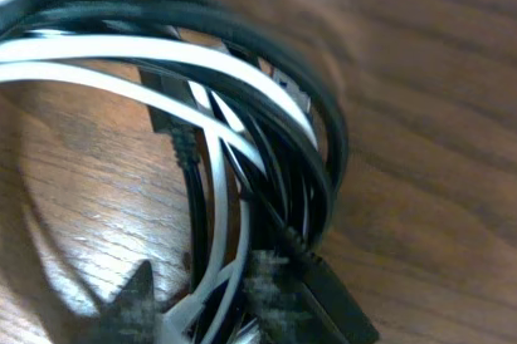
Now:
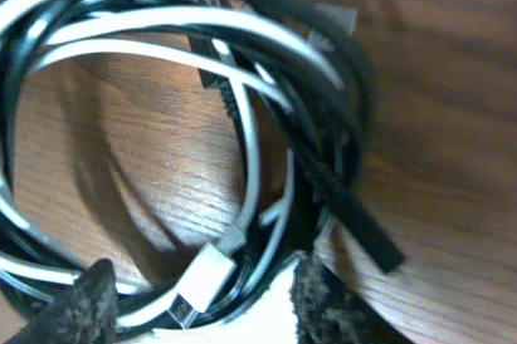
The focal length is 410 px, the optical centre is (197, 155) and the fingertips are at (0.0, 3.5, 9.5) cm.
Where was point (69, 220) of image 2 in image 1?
out of view
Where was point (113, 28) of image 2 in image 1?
[78, 53]
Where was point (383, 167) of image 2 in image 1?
[333, 235]
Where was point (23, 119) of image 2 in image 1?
out of view
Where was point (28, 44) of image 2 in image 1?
out of view
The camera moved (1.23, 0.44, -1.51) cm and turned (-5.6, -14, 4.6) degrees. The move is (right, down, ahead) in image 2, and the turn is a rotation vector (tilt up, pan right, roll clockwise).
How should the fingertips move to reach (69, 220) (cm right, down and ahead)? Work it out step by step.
Match in image 1: out of view, so can't triangulate
Estimated depth ~ 16.2 cm
Right of the camera = (x - centre x) * depth / focal length = (69 - 197) * 16.2 / 410 = -5.1 cm
Down from the camera = (y - centre y) * depth / focal length = (220 - 155) * 16.2 / 410 = 2.6 cm
Offset = (right, down, depth) - fingertips = (-5.1, 2.6, 16.2) - (0.0, 3.5, 9.5) = (-5.1, -0.9, 6.7) cm
Is that point where the fingertips would close? no
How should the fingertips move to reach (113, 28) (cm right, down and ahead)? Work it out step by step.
Match in image 1: (78, 53)
Lens distortion: small
Corrected for the turn = (78, 53) rotated by (5.6, 14, -4.6) degrees = (170, 20)
Parallax in x = 170 - 113 = 57 px
Pixels from centre = 170 - 197 = -27 px
Depth = (focal length * move right - pixels from centre * move ahead) / parallax = (410 * 1.23 - (-27) * (-1.51)) / 57 = (504.3 - 40.77) / 57 = 463.53 / 57 = 8.1 cm
Right of the camera = (x - centre x) * depth / focal length = (113 - 197) * 8.1 / 410 = -1.7 cm
Down from the camera = (y - centre y) * depth / focal length = (28 - 155) * 8.1 / 410 = -2.5 cm
Offset = (right, down, depth) - fingertips = (-1.7, -2.5, 8.1) - (0.0, 3.5, 9.5) = (-1.7, -6.0, -1.4) cm
Is that point where the fingertips would close? no
